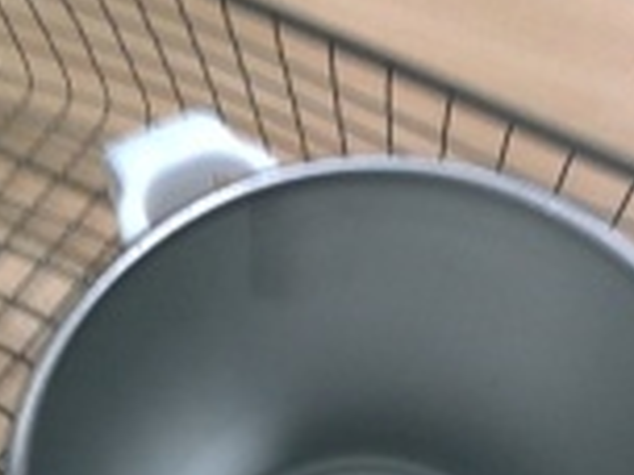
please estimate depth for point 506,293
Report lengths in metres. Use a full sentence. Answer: The depth of point 506,293 is 0.131 m.
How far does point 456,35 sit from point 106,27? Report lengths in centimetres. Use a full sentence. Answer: As the crow flies, point 106,27 to point 456,35 is 11.4 cm.
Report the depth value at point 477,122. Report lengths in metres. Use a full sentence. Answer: The distance from the camera to point 477,122 is 0.273 m.
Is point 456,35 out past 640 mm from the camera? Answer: No
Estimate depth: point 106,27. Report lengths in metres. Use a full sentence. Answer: Point 106,27 appears at a camera distance of 0.301 m.
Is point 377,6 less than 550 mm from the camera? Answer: Yes
